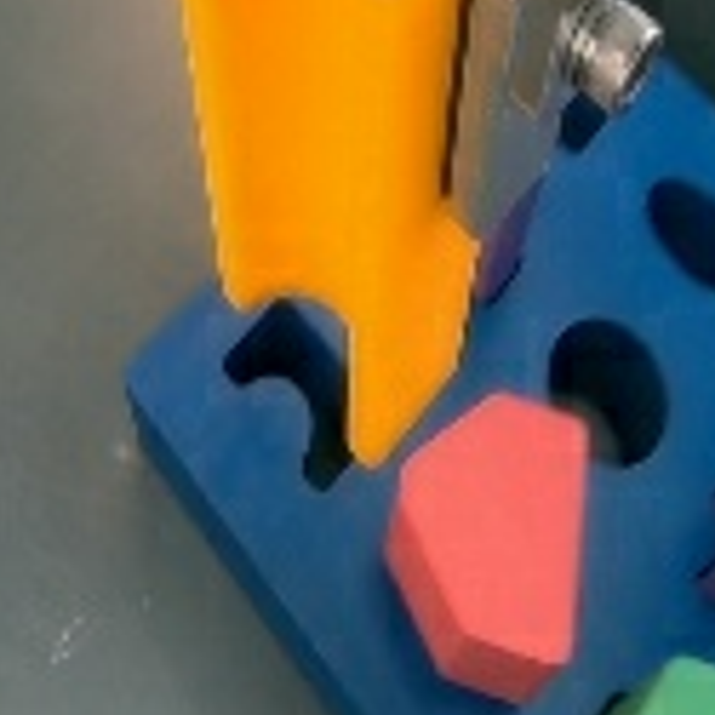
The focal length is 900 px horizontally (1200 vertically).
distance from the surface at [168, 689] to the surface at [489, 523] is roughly 13.9 cm
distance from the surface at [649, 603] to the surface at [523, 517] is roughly 7.3 cm
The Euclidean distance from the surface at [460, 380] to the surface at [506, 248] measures 3.8 cm.
